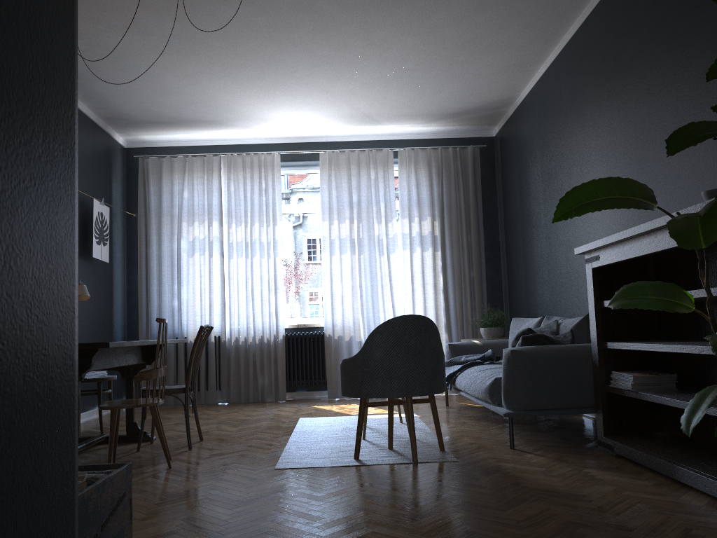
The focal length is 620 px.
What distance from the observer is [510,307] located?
6.86 m

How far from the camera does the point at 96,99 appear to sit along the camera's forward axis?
19.2ft

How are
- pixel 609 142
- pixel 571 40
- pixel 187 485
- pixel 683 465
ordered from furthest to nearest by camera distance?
pixel 571 40
pixel 609 142
pixel 187 485
pixel 683 465

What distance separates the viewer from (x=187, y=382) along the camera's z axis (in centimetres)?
414

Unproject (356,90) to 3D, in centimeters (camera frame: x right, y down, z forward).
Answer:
(-2, -178, 588)

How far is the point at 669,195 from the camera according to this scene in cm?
350

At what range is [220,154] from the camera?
7.00 m

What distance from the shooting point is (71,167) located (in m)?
1.49

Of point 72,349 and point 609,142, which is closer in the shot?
point 72,349

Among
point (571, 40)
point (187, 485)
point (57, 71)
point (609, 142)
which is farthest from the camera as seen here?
point (571, 40)

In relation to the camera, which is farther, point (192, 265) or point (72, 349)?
point (192, 265)

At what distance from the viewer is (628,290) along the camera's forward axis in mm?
1624

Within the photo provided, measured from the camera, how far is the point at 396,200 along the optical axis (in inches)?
292

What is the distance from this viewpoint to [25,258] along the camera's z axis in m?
1.26

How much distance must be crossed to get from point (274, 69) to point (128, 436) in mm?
3197

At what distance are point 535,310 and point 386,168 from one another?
2.32 m

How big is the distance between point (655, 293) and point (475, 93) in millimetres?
4867

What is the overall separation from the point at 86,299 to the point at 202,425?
1402mm

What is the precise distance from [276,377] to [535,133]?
3.69m

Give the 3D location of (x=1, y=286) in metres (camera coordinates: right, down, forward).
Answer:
(-0.67, 0.01, 1.16)

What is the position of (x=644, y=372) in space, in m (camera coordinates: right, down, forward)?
(1.55, 0.50, 3.36)

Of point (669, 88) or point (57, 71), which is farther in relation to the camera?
point (669, 88)

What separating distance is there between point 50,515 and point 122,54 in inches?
176
